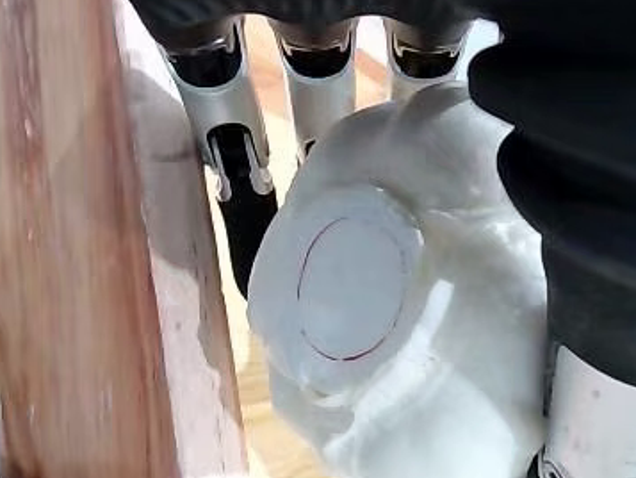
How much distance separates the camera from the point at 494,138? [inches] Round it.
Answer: 4 in
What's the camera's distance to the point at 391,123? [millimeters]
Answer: 103 mm
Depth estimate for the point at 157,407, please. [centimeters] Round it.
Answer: 12 cm
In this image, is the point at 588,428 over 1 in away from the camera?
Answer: Yep
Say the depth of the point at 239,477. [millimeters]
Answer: 117 mm
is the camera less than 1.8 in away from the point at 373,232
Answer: Nope
